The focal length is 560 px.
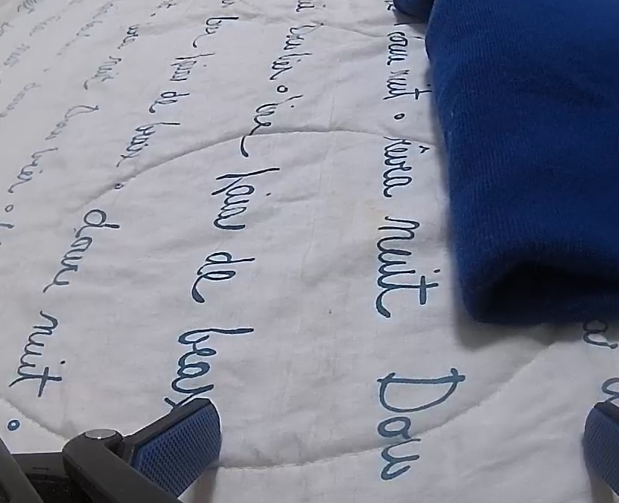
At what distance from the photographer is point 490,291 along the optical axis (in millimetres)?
158

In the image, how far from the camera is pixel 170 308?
19.1 cm

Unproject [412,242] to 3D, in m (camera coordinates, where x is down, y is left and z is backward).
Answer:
(-0.003, -0.037, -0.195)

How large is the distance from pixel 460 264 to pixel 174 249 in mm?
110

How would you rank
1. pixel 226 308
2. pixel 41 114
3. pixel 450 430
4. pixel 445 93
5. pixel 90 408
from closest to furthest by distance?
pixel 450 430 < pixel 90 408 < pixel 226 308 < pixel 445 93 < pixel 41 114

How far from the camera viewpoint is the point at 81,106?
1.040 feet

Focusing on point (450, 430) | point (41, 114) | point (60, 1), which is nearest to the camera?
point (450, 430)

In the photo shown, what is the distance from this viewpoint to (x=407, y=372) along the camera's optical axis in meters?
0.159

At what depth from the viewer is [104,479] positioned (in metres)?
0.079

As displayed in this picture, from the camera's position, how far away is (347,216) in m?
0.210

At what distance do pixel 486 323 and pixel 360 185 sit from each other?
0.082 m

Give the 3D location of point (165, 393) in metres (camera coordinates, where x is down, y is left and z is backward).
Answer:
(0.044, 0.046, -0.166)

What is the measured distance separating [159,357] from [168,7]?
1.157 ft

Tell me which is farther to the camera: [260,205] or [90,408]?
[260,205]

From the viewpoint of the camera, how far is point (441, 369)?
6.24 inches

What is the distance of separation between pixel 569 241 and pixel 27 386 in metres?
0.187

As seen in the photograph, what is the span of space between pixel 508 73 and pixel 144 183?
16.5cm

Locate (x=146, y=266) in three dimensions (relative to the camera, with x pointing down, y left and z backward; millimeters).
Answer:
(5, 63, -208)

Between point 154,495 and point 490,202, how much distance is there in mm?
132

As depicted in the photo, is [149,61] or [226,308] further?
[149,61]

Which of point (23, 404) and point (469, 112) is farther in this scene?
point (469, 112)

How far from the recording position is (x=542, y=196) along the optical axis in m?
0.163

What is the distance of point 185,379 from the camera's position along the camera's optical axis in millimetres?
169
